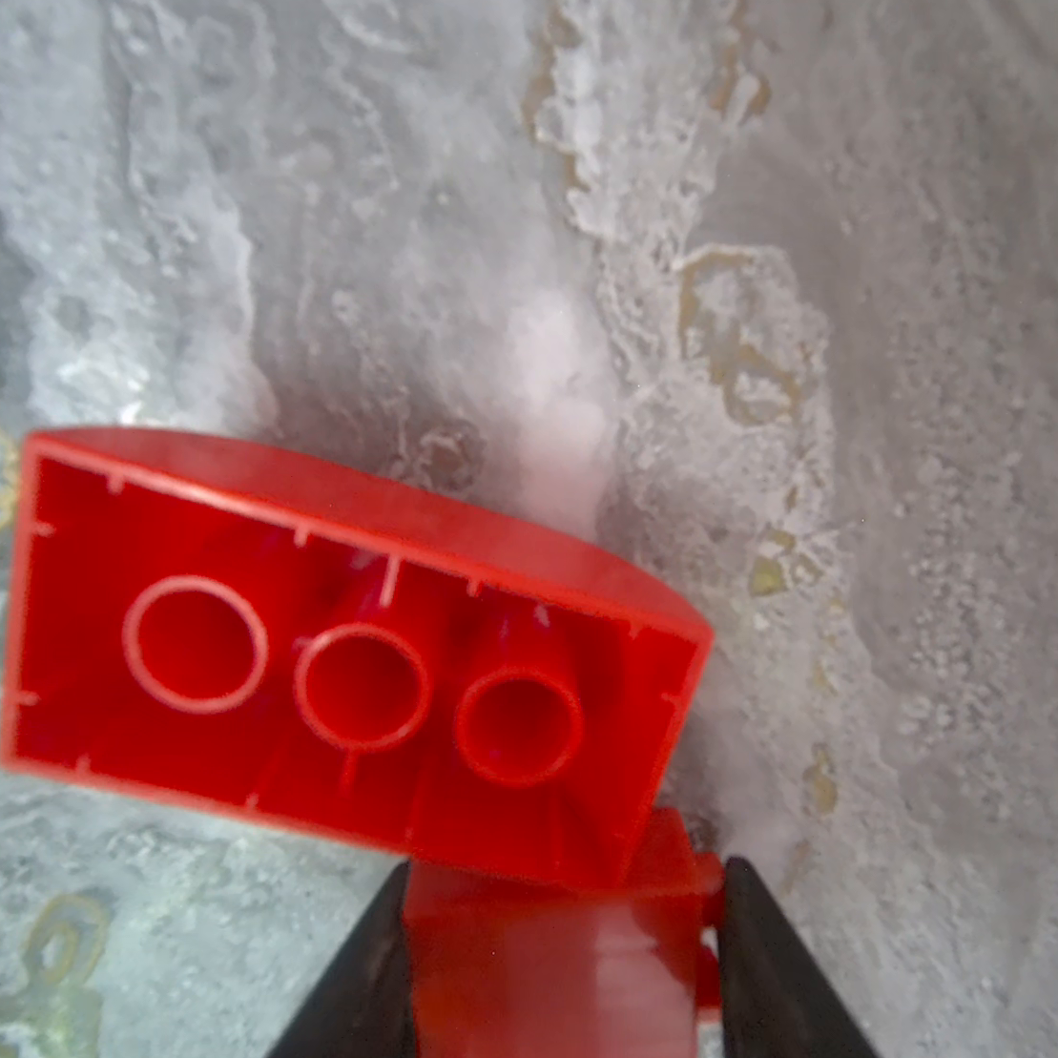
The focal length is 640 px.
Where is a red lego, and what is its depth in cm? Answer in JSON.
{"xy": [308, 646], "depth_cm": 6.3}
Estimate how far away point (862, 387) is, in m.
0.08
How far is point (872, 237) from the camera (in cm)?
7.7
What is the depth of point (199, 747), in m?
0.07
